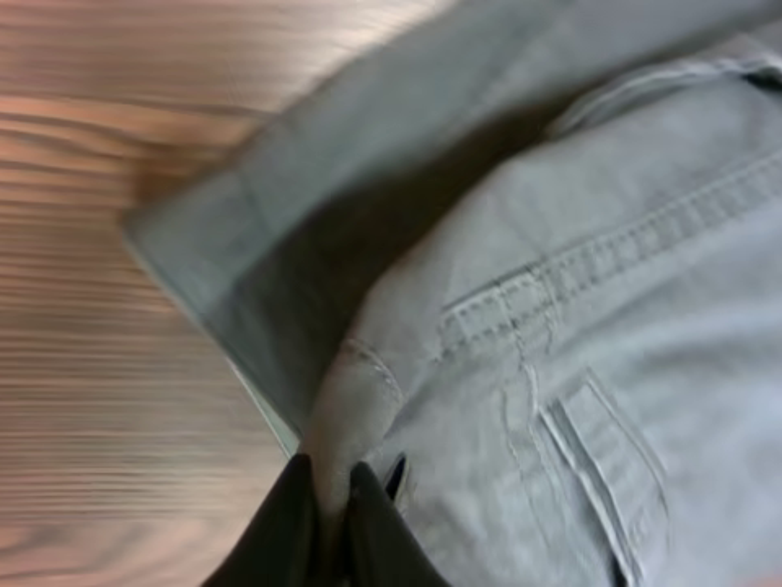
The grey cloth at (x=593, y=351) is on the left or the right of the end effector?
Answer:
right
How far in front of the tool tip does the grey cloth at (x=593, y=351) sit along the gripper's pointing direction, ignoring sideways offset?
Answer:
4.6 inches
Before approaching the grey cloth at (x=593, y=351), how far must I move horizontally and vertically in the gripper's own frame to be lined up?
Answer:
right by 4.3 inches; down by 1.8 inches
